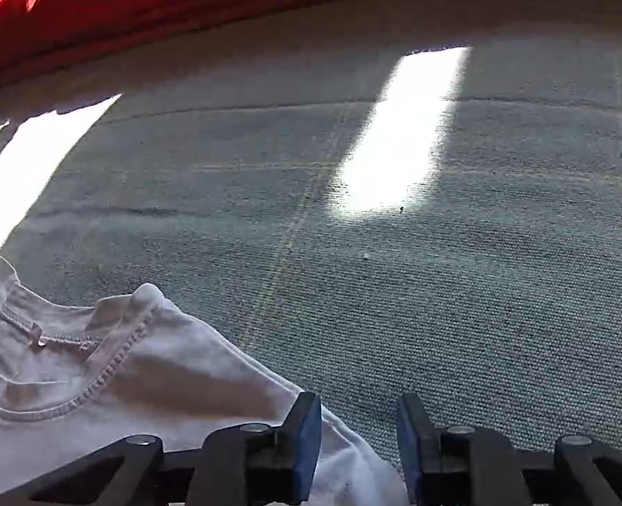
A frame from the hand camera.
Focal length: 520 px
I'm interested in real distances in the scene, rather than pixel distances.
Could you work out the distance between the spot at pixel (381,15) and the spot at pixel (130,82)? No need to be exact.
roughly 251 mm
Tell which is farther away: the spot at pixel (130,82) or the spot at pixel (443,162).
the spot at pixel (130,82)
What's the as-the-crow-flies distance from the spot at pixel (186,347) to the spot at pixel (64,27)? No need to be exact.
roughly 571 mm
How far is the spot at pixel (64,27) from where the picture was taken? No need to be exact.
roughly 586 mm
